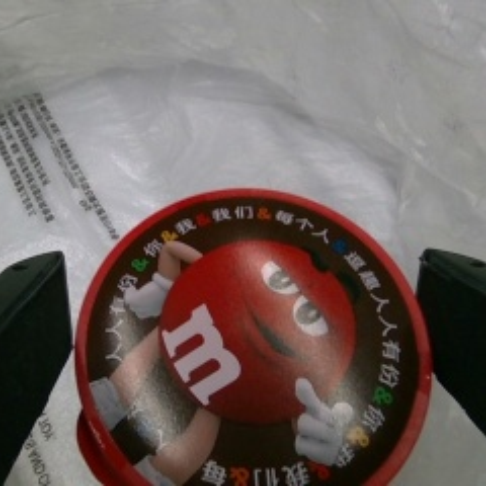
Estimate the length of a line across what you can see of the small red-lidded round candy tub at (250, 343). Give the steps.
Physical size: about 5.9 cm
Edges: (77, 339), (425, 334)
Apparent size = sqrt((425 - 77)^2 + (339 - 334)^2) = 348 px
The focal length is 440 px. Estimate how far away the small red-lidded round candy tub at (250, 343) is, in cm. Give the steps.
Depth = focal length * physical size / apparent size = 440 * 5.9 / 348 = 7.5 cm
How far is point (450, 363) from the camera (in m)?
0.078
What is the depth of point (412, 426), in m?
0.067
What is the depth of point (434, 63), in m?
0.224
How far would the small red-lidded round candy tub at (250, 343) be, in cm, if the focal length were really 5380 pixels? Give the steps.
Depth = focal length * physical size / apparent size = 5380 * 5.9 / 348 = 91.2 cm
